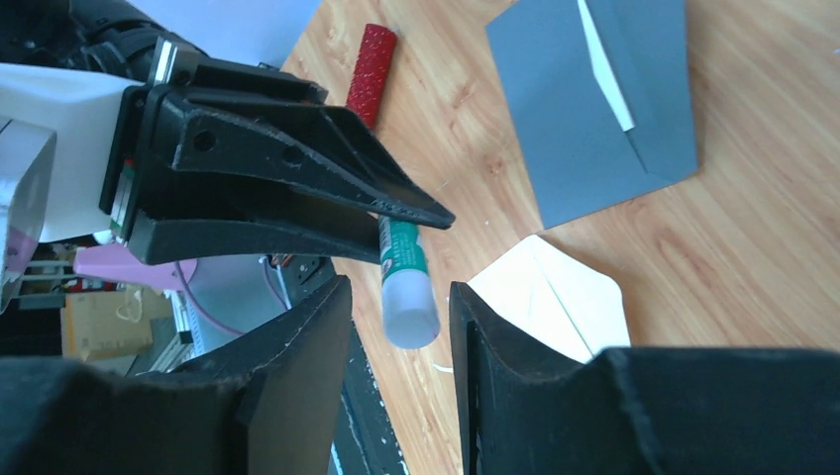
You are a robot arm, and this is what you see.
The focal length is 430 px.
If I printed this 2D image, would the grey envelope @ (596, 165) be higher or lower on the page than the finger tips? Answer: higher
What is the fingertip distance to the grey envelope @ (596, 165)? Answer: 26.6 centimeters
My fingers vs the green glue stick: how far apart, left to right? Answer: 0.4 centimeters to the right
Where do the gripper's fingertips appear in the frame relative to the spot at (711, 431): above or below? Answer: above
